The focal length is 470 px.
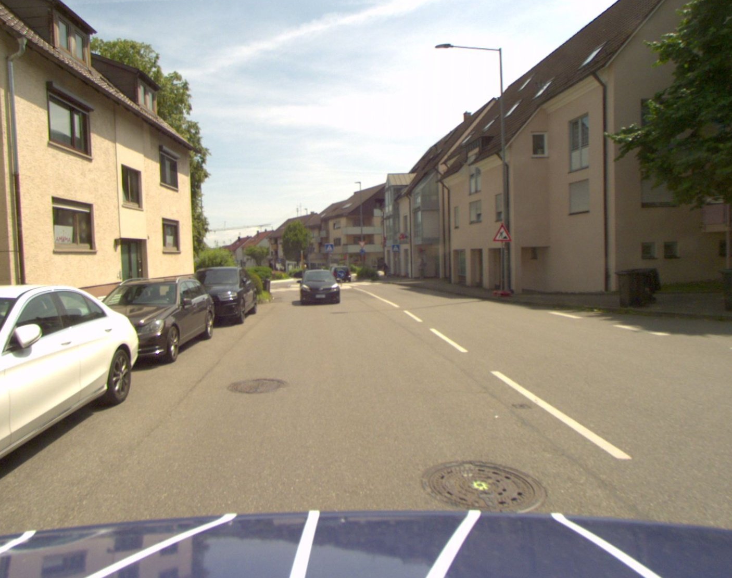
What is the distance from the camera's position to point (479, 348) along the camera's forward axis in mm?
9521

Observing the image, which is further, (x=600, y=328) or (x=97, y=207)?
(x=97, y=207)

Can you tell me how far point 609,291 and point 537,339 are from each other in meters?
10.8

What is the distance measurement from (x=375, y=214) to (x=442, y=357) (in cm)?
6747

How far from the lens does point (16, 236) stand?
960 cm

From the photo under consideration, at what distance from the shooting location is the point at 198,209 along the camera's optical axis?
1245 inches

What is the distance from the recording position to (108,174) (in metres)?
13.8

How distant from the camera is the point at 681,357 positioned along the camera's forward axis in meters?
8.55

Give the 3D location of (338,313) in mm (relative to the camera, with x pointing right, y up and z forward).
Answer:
(-1055, -871, 16674)

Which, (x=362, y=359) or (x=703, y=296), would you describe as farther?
(x=703, y=296)

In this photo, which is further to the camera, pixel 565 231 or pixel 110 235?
pixel 565 231

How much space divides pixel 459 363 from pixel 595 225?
1473 cm

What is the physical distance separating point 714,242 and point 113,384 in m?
21.8

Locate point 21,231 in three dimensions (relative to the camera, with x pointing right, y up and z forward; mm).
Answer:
(-7870, 1310, 9935)

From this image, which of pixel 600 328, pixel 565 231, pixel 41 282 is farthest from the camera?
pixel 565 231

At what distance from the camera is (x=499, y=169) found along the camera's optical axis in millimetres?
24526

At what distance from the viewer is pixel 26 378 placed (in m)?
3.54

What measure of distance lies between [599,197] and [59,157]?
19.0m

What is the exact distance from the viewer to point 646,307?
1391 cm

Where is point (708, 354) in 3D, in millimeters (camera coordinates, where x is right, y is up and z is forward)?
(5690, -1081, 8721)

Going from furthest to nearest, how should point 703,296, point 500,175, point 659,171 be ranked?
point 500,175 → point 703,296 → point 659,171

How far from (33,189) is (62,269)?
2.12m

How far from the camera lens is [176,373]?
7591 mm
